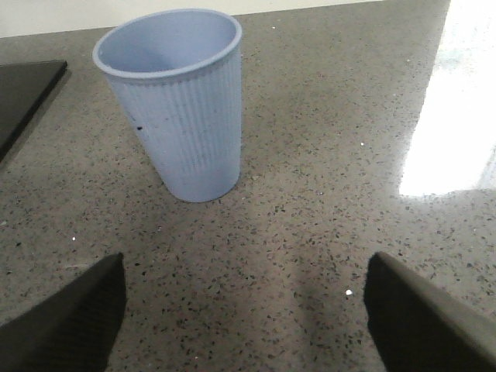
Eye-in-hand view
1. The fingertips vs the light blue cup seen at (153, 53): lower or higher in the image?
Lower
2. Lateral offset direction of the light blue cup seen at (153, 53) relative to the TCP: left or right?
Left
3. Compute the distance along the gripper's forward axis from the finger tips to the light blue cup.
166 millimeters
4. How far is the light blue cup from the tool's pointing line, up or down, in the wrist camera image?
Up by 59 millimeters
